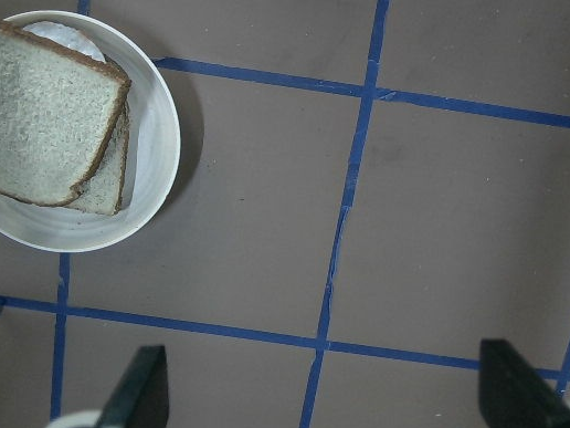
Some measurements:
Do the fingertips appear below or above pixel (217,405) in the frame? In the frame, the fingertips are above pixel (217,405).
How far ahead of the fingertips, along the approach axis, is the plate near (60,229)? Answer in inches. About 11.4 inches, forward only.
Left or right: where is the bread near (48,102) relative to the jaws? I'd say left.
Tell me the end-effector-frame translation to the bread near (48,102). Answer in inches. The gripper should go 7.5 inches left, 3.2 inches up and 9.5 inches forward.
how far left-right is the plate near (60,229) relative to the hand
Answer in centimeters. That's 20.7 centimeters left.
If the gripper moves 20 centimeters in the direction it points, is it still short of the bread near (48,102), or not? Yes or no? Yes
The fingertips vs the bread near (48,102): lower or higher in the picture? In the picture, the fingertips appear lower than the bread near (48,102).
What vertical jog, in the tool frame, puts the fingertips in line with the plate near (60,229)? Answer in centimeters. You'd move 2.8 centimeters down.
